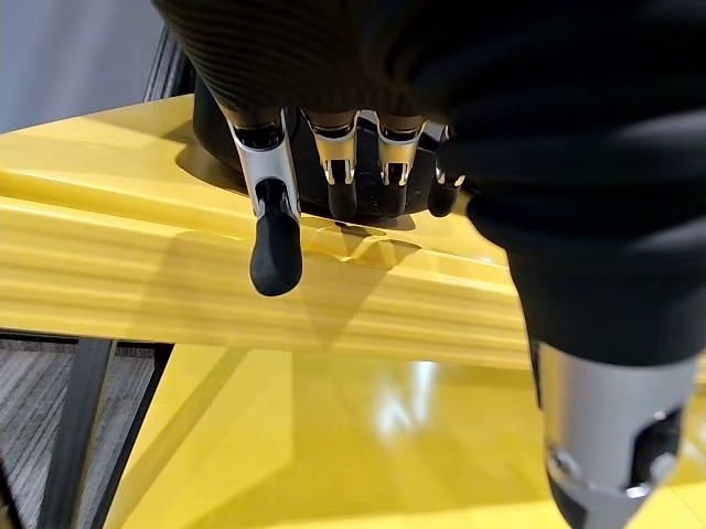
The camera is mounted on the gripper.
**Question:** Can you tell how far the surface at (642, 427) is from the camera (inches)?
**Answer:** 2.4 in

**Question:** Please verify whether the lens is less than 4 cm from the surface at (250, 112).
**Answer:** No

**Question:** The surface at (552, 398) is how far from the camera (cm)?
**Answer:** 6.8 cm

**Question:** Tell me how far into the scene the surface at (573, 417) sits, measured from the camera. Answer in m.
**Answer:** 0.065 m

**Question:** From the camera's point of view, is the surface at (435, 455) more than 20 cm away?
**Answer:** Yes

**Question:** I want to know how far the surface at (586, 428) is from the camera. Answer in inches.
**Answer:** 2.5 in

